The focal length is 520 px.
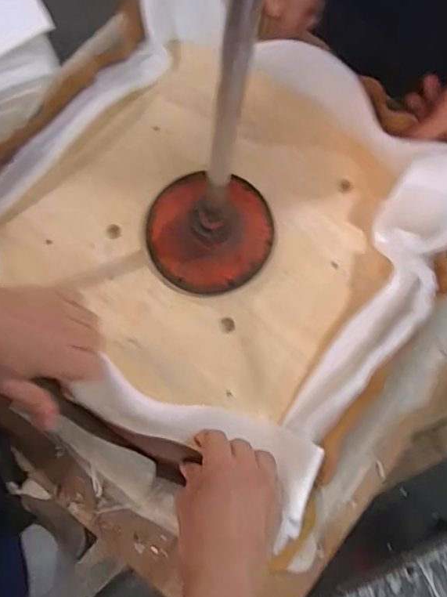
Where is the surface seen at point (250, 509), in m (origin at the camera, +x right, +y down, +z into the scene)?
(0.021, 0.173, 0.428)

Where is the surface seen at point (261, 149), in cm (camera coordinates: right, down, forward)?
(4.3, -17.9, 63.8)

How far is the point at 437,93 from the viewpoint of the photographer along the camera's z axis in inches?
23.11

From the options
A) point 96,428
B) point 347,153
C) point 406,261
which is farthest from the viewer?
point 347,153

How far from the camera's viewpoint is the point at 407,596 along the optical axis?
845 mm

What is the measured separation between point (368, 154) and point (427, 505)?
1.370m

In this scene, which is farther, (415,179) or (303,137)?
(303,137)

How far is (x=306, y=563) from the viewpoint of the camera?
562 millimetres

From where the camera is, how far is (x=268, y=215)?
2.005ft

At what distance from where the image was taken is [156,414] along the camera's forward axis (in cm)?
50.9

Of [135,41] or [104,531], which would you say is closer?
[104,531]

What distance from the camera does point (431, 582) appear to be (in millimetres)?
852

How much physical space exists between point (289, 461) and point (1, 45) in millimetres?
1017

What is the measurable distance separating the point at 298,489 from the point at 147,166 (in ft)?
1.303

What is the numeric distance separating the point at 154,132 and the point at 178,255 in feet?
0.555

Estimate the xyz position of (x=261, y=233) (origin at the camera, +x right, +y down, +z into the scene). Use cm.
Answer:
(4.1, -7.3, 60.1)

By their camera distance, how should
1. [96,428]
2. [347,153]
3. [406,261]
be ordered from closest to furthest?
1. [96,428]
2. [406,261]
3. [347,153]

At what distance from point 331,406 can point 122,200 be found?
32.9 cm

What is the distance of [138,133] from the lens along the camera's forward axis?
64.3 centimetres

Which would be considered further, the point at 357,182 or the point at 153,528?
the point at 357,182

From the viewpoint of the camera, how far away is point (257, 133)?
63.2cm

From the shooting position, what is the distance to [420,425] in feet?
5.157

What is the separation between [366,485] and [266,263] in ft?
0.887
